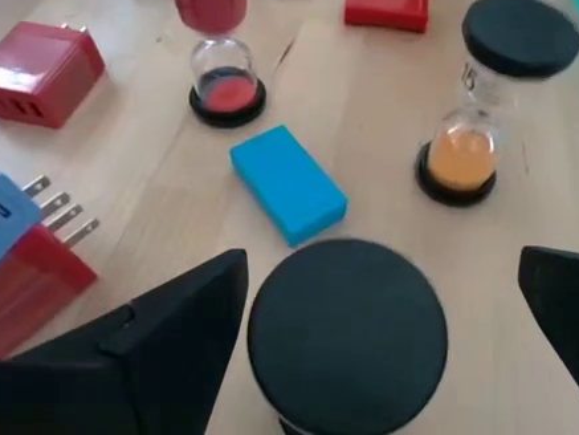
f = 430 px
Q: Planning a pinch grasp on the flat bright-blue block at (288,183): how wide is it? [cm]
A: Around 3.7 cm
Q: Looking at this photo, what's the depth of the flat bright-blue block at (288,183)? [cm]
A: Around 22.0 cm
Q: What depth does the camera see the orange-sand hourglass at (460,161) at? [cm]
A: Around 22.7 cm
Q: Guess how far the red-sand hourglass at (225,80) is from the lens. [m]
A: Around 0.251 m
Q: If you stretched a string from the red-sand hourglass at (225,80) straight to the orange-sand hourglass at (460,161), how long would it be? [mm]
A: Around 142 mm
